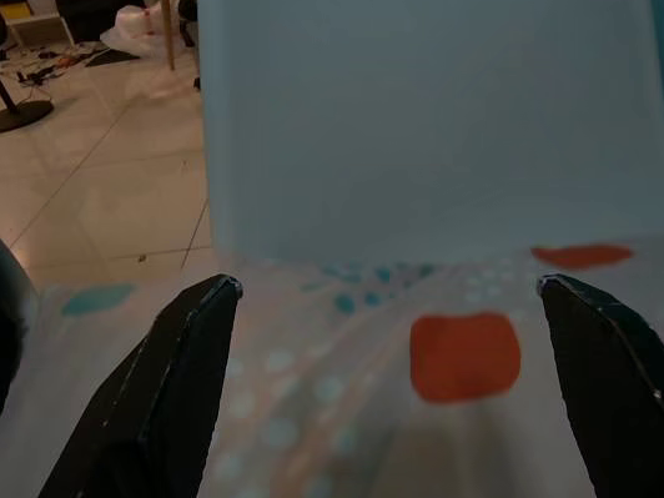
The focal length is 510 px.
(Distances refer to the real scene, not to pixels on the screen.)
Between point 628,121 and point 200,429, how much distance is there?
0.421 m

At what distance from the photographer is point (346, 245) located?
375mm

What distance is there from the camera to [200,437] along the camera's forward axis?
0.282 ft

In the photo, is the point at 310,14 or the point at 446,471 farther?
the point at 310,14

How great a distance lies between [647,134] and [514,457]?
317 mm

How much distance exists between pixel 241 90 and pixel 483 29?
0.589 feet

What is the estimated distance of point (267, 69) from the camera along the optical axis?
339mm

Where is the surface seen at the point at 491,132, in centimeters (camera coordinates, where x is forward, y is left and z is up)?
(37.9, -12.0, 8.8)

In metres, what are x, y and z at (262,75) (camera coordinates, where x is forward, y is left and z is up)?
(0.339, 0.046, 0.116)

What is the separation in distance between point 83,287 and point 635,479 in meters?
0.323

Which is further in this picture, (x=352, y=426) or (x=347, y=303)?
(x=347, y=303)

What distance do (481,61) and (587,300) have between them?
0.318 m

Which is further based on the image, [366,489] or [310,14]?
[310,14]

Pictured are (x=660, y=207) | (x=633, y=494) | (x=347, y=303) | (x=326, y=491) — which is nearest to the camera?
(x=633, y=494)

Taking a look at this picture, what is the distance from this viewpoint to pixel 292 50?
0.341m

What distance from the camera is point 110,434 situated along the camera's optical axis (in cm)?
6.7

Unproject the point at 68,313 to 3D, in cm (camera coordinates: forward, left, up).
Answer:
(30.3, 15.4, -3.8)

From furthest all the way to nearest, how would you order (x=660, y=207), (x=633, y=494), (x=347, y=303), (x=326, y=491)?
(x=660, y=207) → (x=347, y=303) → (x=326, y=491) → (x=633, y=494)

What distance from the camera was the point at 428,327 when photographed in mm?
278

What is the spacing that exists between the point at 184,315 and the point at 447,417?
6.73 inches

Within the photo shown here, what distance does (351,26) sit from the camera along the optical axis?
346 mm

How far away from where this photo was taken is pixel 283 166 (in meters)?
0.357

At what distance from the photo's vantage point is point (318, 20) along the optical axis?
1.120 feet
